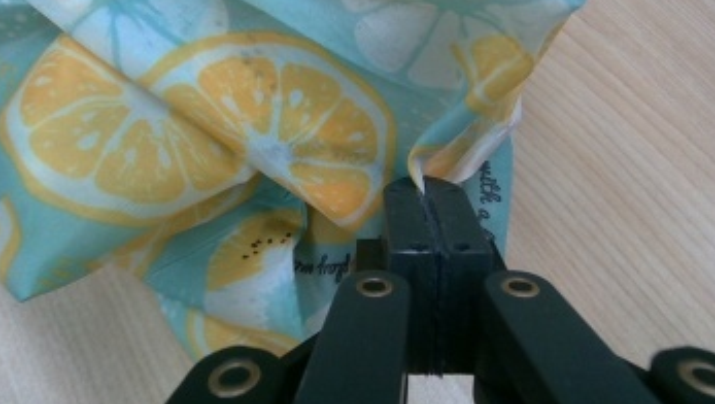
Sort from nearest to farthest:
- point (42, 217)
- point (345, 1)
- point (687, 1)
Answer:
point (42, 217) → point (345, 1) → point (687, 1)

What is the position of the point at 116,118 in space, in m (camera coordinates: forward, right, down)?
(0.097, -0.051, -0.018)

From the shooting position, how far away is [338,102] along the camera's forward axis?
121 millimetres

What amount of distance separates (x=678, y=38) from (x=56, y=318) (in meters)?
0.260

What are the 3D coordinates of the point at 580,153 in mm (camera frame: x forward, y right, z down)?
(163, 84, -18)

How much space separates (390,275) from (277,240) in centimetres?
4.7

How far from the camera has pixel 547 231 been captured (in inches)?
5.90

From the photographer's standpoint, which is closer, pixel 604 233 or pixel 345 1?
pixel 345 1

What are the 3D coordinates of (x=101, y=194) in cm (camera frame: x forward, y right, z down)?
(11.5, -6.4, -0.2)

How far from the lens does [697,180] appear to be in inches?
6.45

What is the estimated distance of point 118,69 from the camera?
9.7 centimetres

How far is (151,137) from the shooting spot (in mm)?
103

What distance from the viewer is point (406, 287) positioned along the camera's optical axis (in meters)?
0.072

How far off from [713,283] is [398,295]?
0.464 ft

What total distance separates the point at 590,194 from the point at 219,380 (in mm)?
144

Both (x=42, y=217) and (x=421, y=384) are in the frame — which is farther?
(x=421, y=384)

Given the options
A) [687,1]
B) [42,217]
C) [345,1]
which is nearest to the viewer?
[42,217]

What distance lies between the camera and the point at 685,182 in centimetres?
16.3

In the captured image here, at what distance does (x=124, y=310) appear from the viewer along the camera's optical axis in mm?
129

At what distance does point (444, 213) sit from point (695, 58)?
0.583 feet

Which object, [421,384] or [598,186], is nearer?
[421,384]

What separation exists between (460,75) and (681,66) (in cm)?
14.8

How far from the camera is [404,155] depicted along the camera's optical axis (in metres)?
0.109
